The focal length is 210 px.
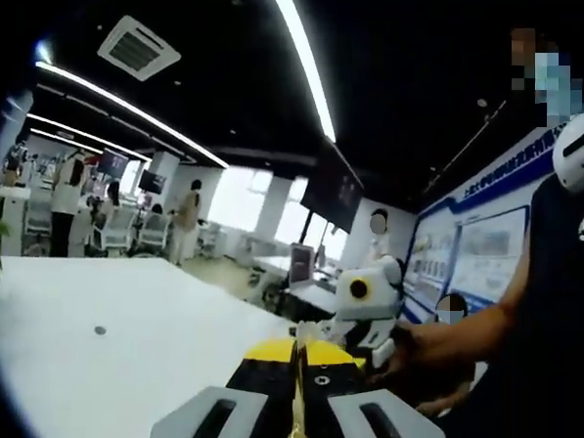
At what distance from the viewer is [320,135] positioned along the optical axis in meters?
3.500

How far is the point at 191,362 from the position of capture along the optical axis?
0.381 m

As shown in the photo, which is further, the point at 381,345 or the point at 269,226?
the point at 269,226

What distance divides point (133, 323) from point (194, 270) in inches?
130.93

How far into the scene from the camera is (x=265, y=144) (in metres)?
4.358

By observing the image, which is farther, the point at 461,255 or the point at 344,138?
the point at 344,138

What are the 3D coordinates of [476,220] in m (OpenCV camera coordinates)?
(2.006, -0.064, 1.596)

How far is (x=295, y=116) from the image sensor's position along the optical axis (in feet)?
10.191

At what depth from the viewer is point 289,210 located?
16.734 ft

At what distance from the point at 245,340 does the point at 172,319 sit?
257 mm

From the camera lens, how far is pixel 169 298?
26.53 inches

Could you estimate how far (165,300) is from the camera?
648 mm

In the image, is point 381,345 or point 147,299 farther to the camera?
point 147,299

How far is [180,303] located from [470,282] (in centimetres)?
225.9

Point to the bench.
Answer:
[113, 351]

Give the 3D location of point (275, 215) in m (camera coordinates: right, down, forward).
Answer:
(-0.410, -0.085, 5.135)

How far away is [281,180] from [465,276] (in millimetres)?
4619

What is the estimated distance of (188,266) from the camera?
347.5cm
